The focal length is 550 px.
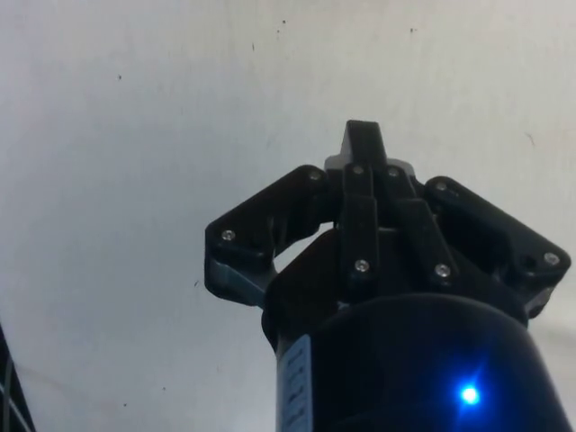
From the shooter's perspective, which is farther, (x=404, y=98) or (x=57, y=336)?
(x=57, y=336)

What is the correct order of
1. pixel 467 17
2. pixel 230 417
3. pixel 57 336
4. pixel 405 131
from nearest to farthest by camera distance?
pixel 467 17, pixel 405 131, pixel 57 336, pixel 230 417

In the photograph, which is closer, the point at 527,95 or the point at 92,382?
the point at 527,95

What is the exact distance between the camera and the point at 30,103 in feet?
1.588

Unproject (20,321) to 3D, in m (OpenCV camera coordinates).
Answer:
(-0.304, 0.108, 0.622)

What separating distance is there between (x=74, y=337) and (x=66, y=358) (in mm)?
39

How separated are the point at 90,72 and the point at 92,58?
1.2 cm

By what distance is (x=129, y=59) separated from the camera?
18.24 inches

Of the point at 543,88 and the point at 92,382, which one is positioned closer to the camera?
the point at 543,88

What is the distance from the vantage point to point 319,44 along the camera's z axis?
17.87 inches

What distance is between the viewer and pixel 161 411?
2.312ft

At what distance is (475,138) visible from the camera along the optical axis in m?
0.495

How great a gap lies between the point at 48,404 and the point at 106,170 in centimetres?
36.1

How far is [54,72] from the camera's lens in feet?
1.540

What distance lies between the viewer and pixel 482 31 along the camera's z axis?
0.447 m

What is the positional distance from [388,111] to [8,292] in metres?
0.444

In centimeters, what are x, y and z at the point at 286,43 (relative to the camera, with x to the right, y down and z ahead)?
(-0.3, -15.0, 45.4)

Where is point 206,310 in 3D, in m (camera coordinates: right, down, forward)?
(-0.093, 0.095, 0.610)

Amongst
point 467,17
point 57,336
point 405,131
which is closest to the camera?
point 467,17

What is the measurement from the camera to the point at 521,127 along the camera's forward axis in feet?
1.605

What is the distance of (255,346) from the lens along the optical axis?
63.8cm

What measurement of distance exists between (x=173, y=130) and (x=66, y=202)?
0.135 meters

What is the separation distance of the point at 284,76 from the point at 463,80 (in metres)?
0.151
